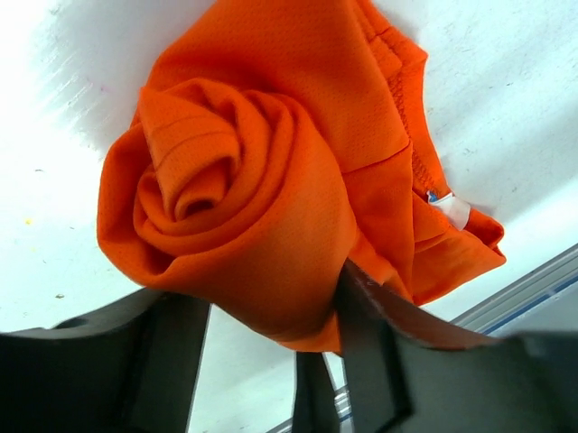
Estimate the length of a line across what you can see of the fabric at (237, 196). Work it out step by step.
True span ~ 12.1 cm
Endpoints: (113, 262), (421, 99)
Apparent span = sqrt((421 - 113)**2 + (262 - 99)**2) = 348 px
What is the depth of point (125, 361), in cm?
7.0
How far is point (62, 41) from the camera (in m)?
0.093
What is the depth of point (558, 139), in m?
0.191
